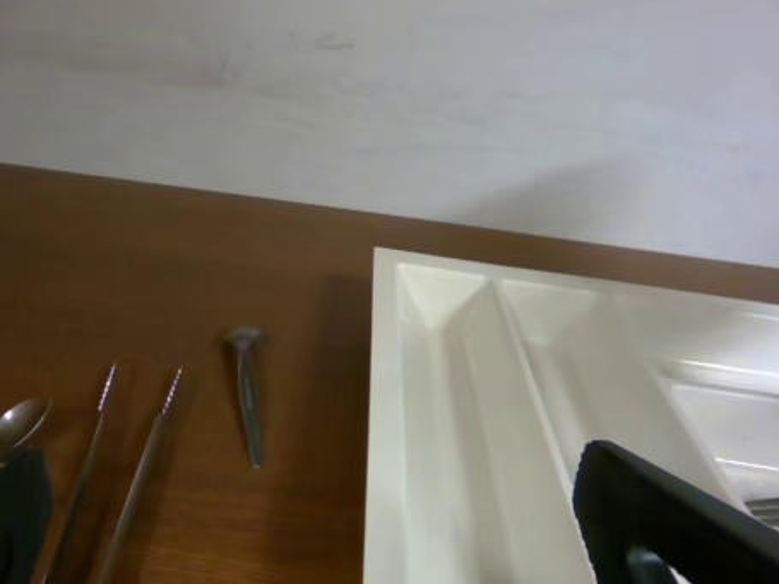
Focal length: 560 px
**how far is the spoon @ [16, 423] off the gripper centerline, left or right? Measure in meters.**
0.166 to the left

**How much more must the gripper move forward for its fingers to be level with the spoon @ [16, 423]? Measure in meters.**
0.167

